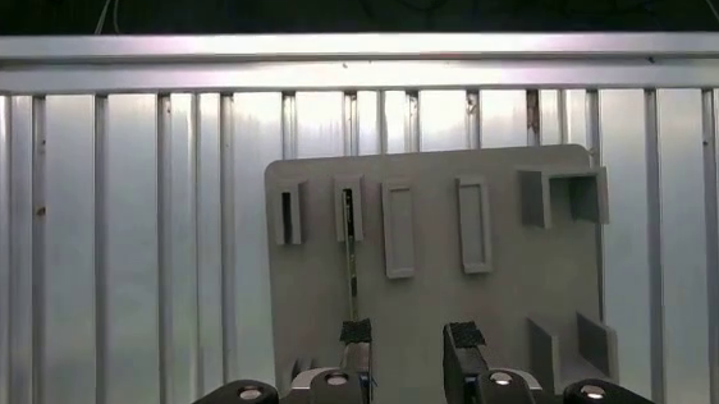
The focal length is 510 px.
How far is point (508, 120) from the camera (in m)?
0.331
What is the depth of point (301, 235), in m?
0.295
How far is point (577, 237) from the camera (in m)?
0.323
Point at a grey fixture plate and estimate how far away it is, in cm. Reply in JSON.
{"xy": [516, 270], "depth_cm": 32.0}
